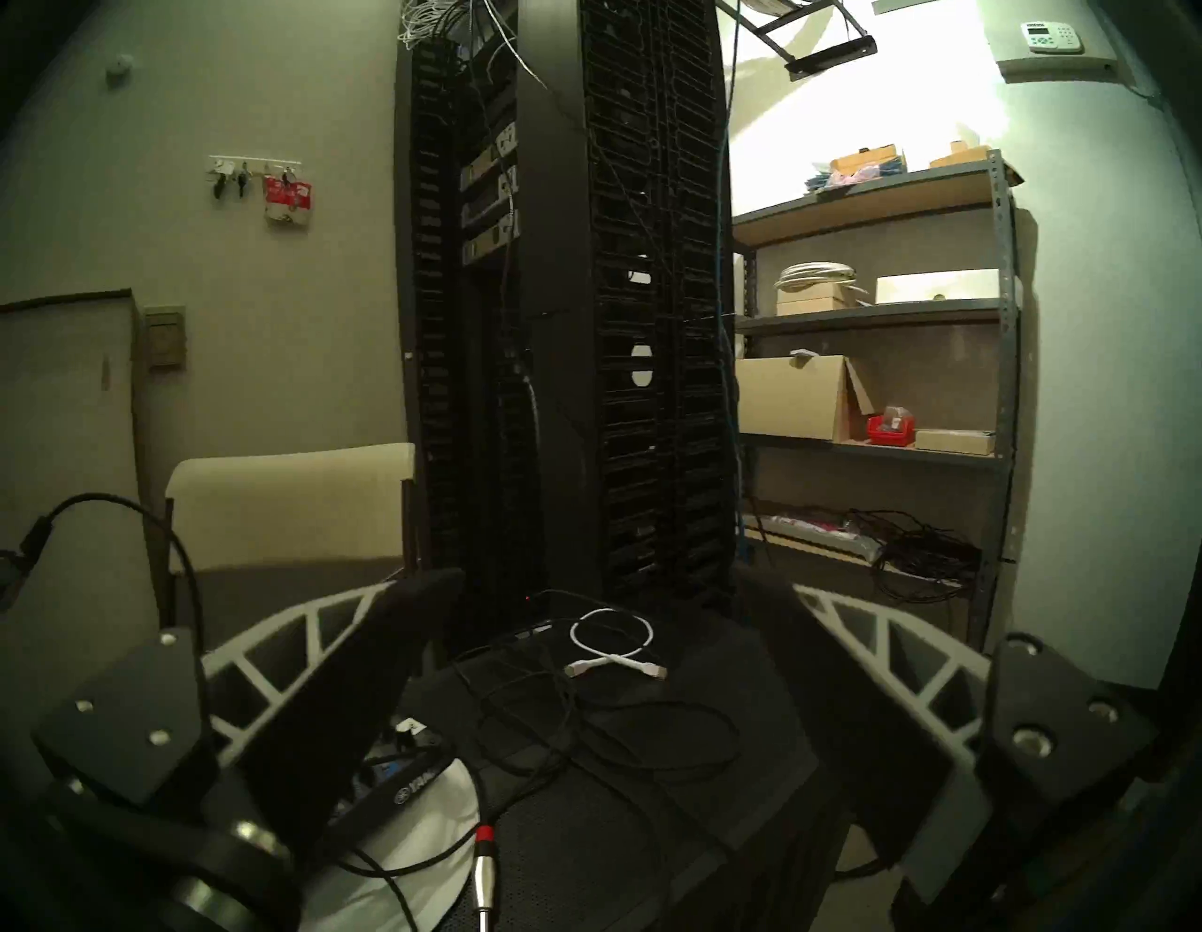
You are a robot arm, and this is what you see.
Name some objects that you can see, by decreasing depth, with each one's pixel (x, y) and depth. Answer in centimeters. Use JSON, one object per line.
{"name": "white cable coil", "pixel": [796, 277], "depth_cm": 137.4}
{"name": "cardboard box", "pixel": [847, 165], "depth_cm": 133.8}
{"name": "cardboard box", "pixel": [836, 290], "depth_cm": 130.0}
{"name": "cardboard box", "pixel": [826, 398], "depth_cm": 129.4}
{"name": "red plastic object", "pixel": [904, 437], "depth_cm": 117.9}
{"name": "grey metal shelf", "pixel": [960, 311], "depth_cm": 102.9}
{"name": "cardboard box", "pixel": [979, 443], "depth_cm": 102.0}
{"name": "grey metal shelf", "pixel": [987, 462], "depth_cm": 98.7}
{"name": "grey metal shelf", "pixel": [965, 185], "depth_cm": 98.4}
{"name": "cardboard box", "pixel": [979, 283], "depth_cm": 96.9}
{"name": "cardboard box", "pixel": [961, 152], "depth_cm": 94.1}
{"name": "beige chair", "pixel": [262, 536], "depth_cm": 77.3}
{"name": "black server rack", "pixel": [563, 221], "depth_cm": 56.9}
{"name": "red and silver screwdriver", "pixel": [484, 873], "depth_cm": 23.6}

